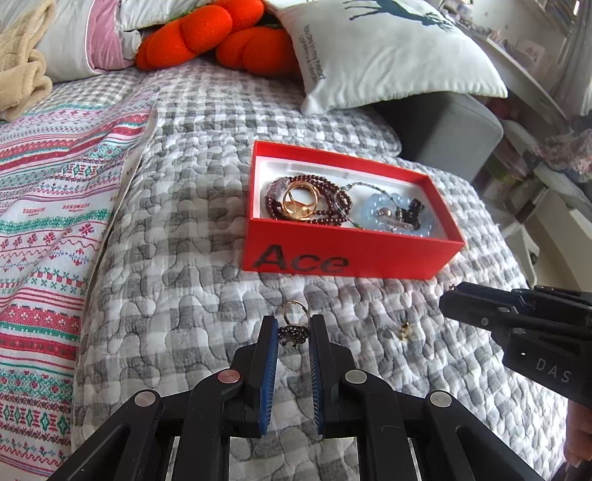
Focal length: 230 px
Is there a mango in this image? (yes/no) No
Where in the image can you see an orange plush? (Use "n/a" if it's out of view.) <221, 37>
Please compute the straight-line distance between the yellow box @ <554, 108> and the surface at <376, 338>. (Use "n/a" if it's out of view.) n/a
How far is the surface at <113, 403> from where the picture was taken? 12.4 centimeters
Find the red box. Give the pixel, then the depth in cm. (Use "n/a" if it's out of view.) <352, 255>, 20.3 centimeters
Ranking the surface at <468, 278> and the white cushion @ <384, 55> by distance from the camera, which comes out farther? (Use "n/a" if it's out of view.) The white cushion @ <384, 55>
